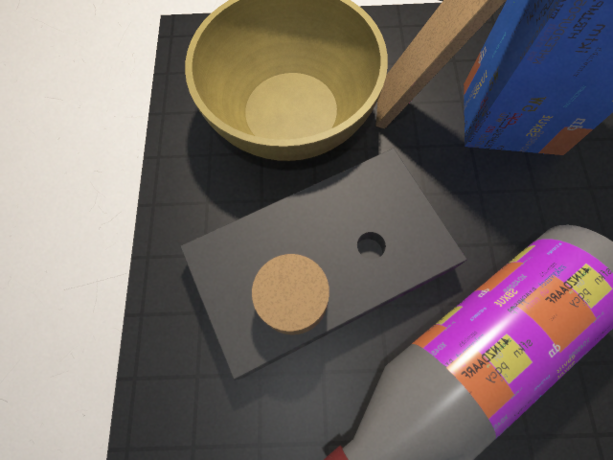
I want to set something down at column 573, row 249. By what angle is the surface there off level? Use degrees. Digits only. 34
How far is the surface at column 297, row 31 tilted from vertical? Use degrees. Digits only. 27
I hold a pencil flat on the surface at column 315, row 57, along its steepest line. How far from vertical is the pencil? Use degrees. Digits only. 38
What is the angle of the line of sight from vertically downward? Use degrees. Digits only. 20
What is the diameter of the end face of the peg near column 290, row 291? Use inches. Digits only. 2
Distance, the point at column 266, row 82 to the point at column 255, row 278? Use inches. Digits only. 7
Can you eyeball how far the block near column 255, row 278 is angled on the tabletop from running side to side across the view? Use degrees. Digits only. 26
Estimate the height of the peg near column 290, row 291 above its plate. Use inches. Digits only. 1
